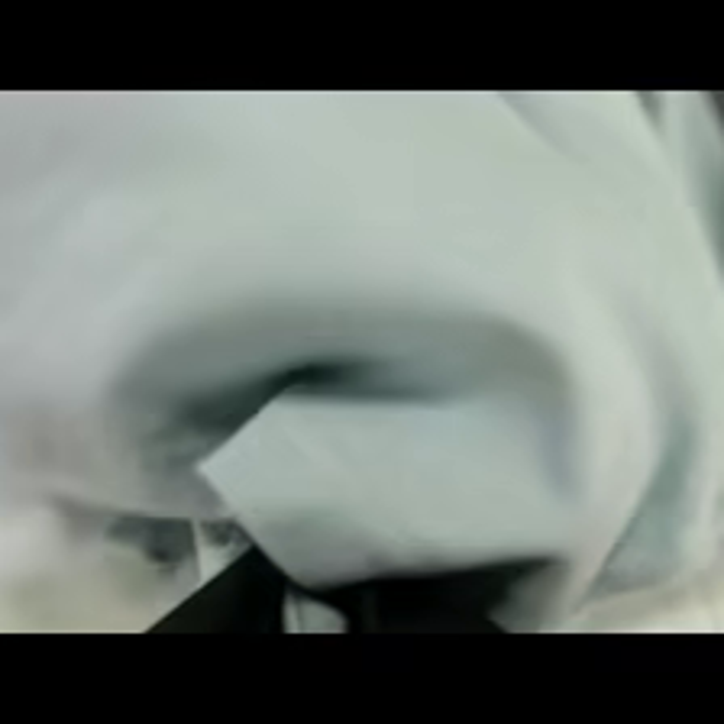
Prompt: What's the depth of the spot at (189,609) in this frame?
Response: 0.139 meters

